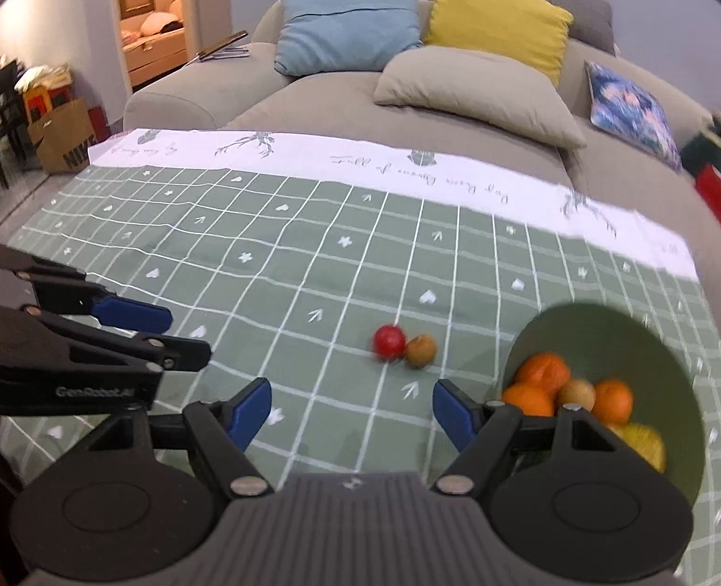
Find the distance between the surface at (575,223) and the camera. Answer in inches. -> 17.3 in
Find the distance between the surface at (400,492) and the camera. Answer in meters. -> 0.054 m
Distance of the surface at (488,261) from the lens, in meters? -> 0.369 m
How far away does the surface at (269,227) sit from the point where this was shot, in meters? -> 0.390 m
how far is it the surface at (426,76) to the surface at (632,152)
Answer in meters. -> 0.598 m
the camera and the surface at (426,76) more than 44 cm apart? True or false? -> true
